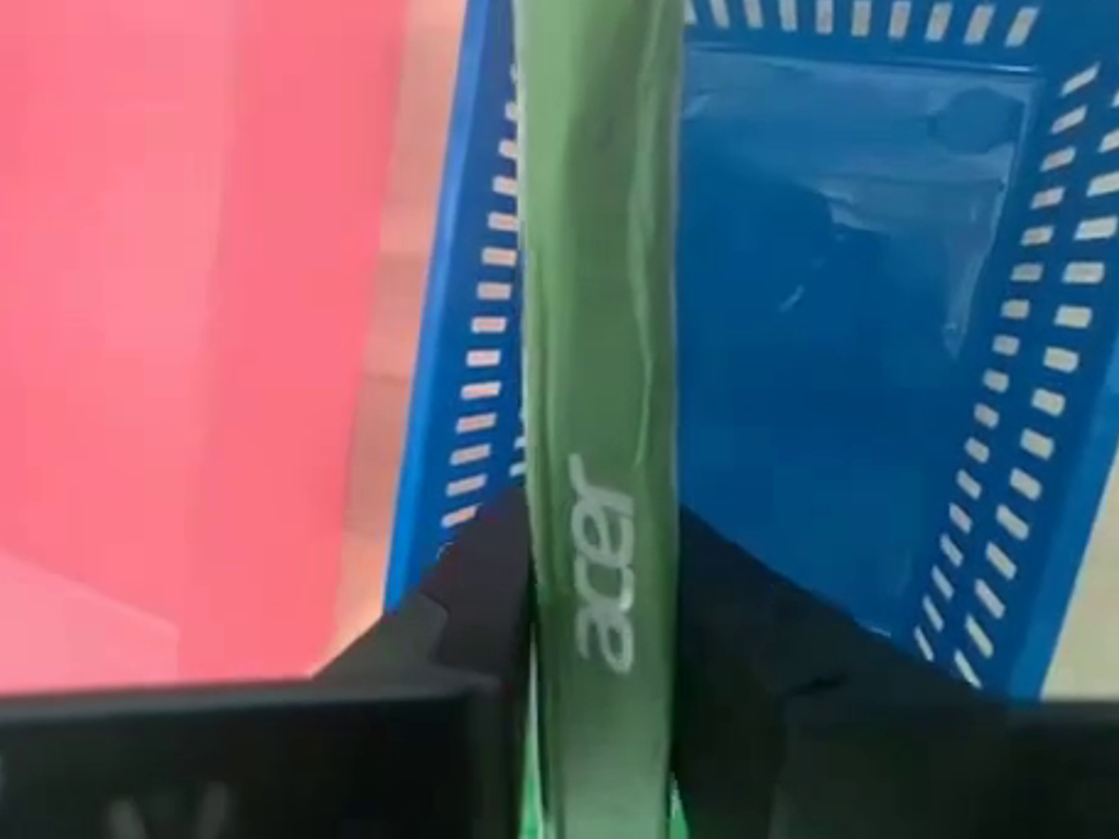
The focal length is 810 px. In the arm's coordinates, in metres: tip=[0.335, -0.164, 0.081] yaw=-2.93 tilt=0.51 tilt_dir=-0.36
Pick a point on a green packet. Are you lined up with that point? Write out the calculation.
Green packet: pixel (595, 447)
Going straight down, the gripper lands at: (741, 449)
Error right in the picture ≈ 0.010 m (as if seen from straight overhead; perspective puts the point's pixel left of the landing spot)
Error up in the picture ≈ 0.017 m
Picture right, in the arm's axes = (cos(yaw), sin(yaw)) = (cos(-2.93), sin(-2.93)) = (-0.978, -0.210)
Picture up, in the arm's axes = (-sin(yaw), cos(yaw)) = (0.210, -0.978)
Move = error right · picture right + error up · picture up = 0.010 · (-0.978, -0.210) + 0.017 · (0.210, -0.978) = (-0.006, -0.019) m
Target = tip + move = (0.335, -0.164) + (-0.006, -0.019) = (0.329, -0.183) m
Length of the move = √((-0.006)² + (-0.019)²) = 0.01992 m
Lined up (within 0.02 m)? 0.01992 < 0.02, so yes
